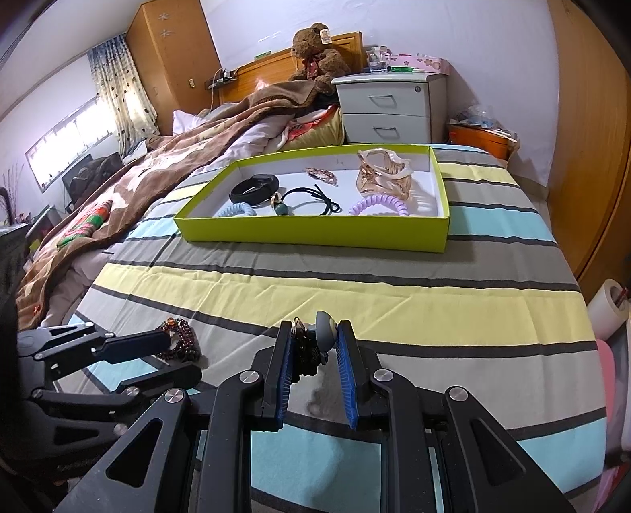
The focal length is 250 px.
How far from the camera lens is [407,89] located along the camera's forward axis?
0.714 metres

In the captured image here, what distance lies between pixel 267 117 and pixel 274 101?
0.500 ft

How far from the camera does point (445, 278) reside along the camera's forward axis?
15.9cm

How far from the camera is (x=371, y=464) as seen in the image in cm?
8.8

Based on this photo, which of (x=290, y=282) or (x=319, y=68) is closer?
(x=290, y=282)

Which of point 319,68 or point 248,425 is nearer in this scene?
point 248,425

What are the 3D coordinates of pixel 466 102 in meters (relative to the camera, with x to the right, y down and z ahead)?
(0.763, -0.789, 0.898)

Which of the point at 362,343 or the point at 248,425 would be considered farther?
the point at 362,343

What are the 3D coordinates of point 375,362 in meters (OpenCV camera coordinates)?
(0.023, 0.040, 0.087)

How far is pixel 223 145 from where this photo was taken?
2.700ft

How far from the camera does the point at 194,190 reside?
0.397m

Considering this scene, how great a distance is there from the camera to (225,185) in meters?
0.330

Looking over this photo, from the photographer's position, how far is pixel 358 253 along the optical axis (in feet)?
0.638

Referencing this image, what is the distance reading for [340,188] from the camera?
0.269 m

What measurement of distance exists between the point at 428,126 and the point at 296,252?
873 mm

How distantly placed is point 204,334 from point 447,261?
7.54 inches

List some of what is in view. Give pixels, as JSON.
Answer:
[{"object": "small keyring trinket", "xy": [315, 339]}, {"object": "brown blanket", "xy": [154, 166]}]

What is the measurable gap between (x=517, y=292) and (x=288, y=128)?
97.1 cm
